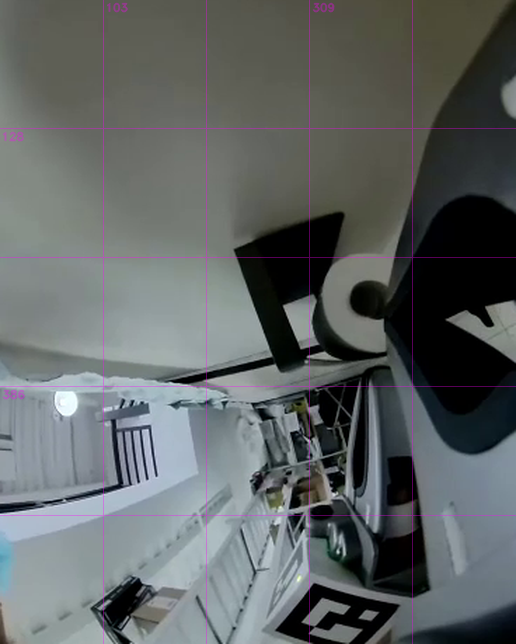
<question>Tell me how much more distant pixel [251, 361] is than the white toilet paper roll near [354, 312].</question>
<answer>679 millimeters, approximately.</answer>
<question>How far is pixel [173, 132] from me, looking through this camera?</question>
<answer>Maybe 75 millimeters.</answer>
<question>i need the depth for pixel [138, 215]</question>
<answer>Around 115 millimeters.</answer>
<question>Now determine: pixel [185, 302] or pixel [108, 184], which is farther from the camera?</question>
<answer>Pixel [185, 302].</answer>
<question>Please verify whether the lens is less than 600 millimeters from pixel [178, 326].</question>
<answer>Yep.</answer>
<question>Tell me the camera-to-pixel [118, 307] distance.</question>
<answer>Somewhere near 217 millimeters.</answer>
